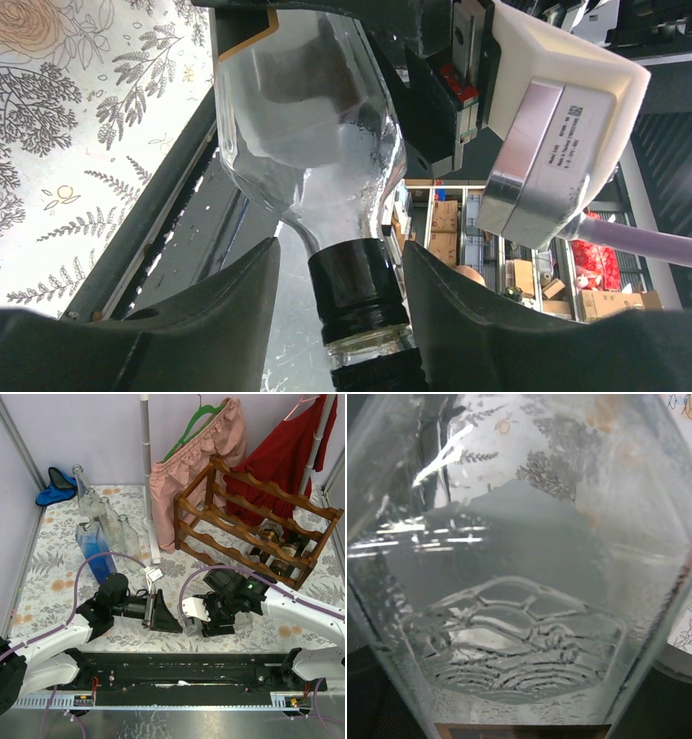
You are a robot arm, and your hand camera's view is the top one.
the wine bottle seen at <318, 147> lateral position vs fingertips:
Left by 0.008m
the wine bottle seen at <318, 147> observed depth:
0.118m
